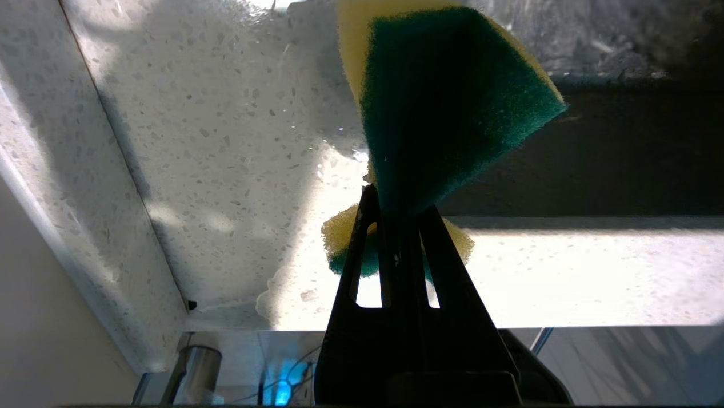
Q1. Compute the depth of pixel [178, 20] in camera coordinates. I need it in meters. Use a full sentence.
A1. In camera coordinates, pixel [178, 20] has a depth of 0.143 m.

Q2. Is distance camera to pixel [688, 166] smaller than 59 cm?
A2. Yes

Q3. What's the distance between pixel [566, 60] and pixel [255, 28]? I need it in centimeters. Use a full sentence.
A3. A string stretched from pixel [566, 60] to pixel [255, 28] would measure 32.5 cm.

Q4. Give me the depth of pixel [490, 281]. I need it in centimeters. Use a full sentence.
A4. Measured from the camera, pixel [490, 281] is 24.1 cm away.

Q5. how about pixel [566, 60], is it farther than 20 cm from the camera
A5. Yes

